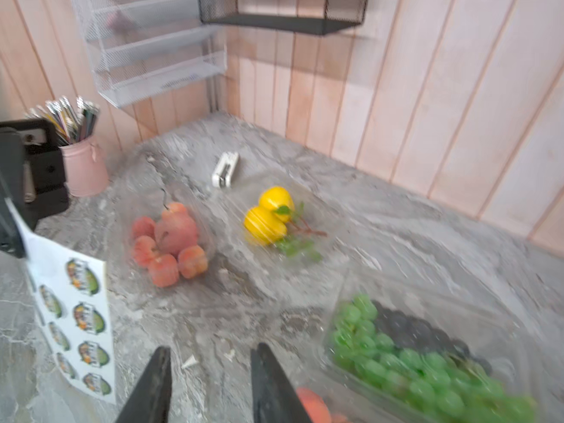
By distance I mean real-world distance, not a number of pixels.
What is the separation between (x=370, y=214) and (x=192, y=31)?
1.820 ft

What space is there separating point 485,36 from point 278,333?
485 millimetres

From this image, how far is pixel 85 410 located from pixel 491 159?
0.667m

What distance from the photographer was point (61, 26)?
0.545 meters

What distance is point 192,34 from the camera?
2.140 ft

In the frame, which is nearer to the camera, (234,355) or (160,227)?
(234,355)

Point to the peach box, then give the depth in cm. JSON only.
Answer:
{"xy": [169, 246], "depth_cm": 41.2}

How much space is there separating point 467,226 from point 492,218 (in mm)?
42

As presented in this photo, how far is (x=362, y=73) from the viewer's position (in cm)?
60.3

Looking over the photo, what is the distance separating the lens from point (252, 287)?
425mm

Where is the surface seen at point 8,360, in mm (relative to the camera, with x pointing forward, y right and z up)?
(311, -350, -182)

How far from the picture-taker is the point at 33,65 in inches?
21.04

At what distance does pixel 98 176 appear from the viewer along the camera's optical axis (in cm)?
56.2

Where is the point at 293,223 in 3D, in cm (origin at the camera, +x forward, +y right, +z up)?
(48.1, 1.3, -1.7)

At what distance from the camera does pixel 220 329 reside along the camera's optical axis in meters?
0.374

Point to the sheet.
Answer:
(87, 319)

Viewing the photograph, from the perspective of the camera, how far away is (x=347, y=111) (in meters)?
0.656

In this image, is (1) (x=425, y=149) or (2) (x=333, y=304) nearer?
(2) (x=333, y=304)

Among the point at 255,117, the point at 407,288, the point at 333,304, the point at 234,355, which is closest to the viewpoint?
the point at 234,355
